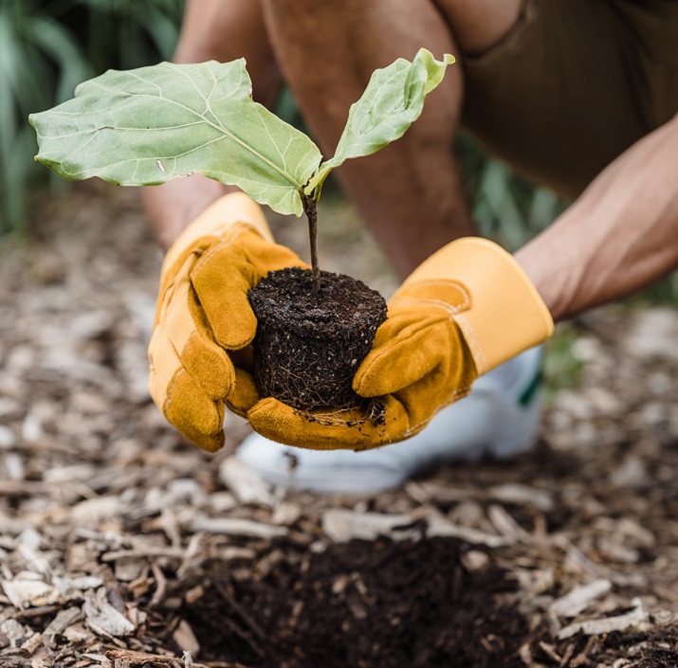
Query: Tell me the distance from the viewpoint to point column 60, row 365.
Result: 1.57m
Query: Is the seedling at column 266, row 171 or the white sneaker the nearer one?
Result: the seedling
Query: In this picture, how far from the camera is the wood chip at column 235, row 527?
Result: 1.19m
